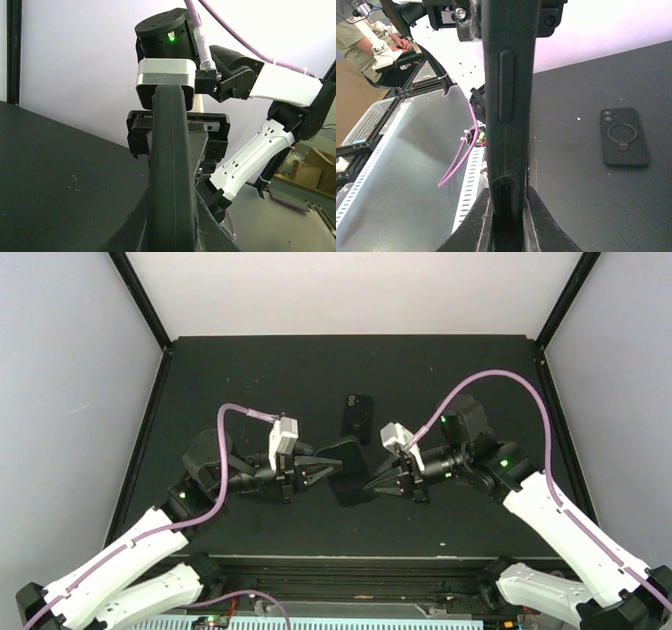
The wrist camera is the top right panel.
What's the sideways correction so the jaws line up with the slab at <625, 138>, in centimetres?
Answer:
From here, 23.8cm to the right.
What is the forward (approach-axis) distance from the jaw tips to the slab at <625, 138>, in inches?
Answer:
11.4in ahead.
